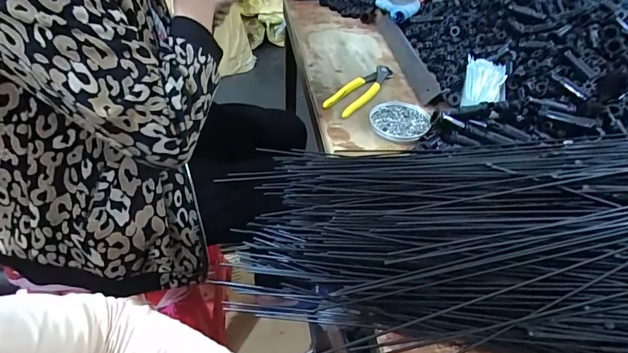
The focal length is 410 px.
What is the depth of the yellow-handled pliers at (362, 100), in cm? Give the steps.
Opposite edges: (325, 109), (383, 65)
Real size parallel to the image plane ≈ 12.1 cm
Size in the image = √((383 − 325)² + (109 − 65)²) = 73 px
Depth = focal length × real size ÷ size in the image = 410 × 12.1 ÷ 73 = 68.0 cm
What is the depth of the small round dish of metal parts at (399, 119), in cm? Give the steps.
Opposite edges: (369, 121), (430, 121)
Real size parallel to the image plane ≈ 9.4 cm
Size in the image = 430 − 369 = 61 px
Depth = focal length × real size ÷ size in the image = 410 × 9.4 ÷ 61 = 63.2 cm
